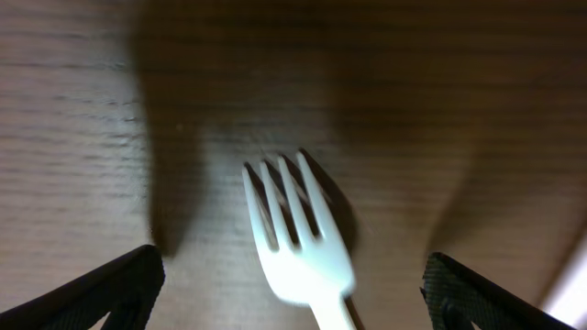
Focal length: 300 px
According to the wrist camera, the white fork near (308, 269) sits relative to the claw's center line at 0.5 centimeters up.
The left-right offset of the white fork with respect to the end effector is 0.6 centimeters to the right.
